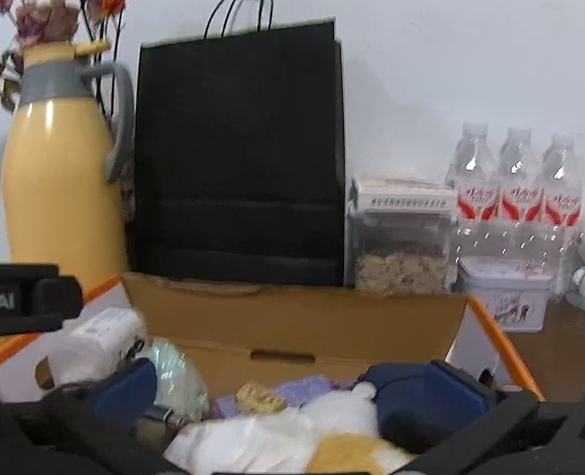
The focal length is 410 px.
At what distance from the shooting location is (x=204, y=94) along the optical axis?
1.466 ft

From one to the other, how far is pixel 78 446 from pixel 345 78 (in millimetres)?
522

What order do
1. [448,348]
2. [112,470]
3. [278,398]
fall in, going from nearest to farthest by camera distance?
[112,470]
[278,398]
[448,348]

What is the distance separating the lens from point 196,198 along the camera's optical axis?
472mm

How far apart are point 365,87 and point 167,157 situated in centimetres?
26.7

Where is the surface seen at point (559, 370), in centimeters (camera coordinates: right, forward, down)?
(25.3, 31.0, 12.1)

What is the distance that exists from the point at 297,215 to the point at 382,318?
15.9 centimetres

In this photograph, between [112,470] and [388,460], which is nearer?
[112,470]

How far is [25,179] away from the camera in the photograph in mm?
340

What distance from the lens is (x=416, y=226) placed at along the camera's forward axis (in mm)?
393

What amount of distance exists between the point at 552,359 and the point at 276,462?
31.8cm

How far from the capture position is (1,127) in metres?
0.644

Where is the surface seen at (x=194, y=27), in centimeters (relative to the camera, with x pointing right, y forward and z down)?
(-14.1, 52.8, -30.9)

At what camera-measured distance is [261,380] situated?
0.325 m

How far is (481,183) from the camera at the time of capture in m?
0.457

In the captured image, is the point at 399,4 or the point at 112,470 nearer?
the point at 112,470

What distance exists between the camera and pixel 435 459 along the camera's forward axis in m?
0.060

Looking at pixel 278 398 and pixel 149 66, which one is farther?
pixel 149 66

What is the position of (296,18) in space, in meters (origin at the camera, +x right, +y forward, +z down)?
(0.006, 0.500, -0.299)

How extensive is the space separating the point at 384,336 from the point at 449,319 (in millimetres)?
58

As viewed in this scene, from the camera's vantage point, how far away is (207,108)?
0.449 meters

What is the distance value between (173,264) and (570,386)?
0.455 m

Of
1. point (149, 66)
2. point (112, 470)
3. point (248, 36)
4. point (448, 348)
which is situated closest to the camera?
point (112, 470)
